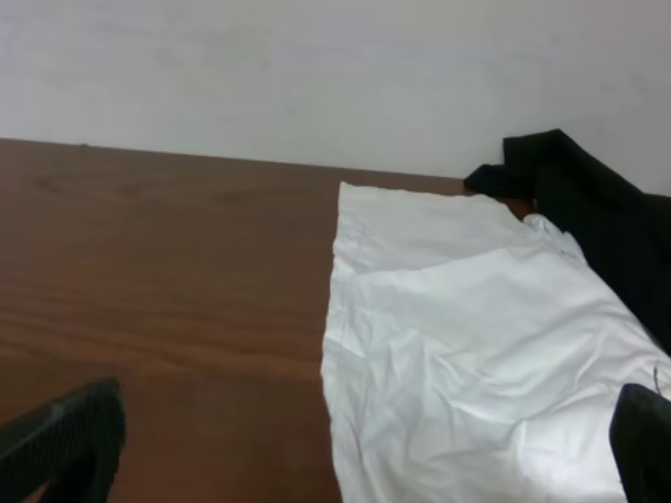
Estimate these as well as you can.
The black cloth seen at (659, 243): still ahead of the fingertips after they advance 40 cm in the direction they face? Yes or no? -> No.
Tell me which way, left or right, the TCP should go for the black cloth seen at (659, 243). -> right
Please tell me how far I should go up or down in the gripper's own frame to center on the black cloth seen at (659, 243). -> Down: 10.9 cm.
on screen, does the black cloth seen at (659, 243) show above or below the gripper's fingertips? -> Above.
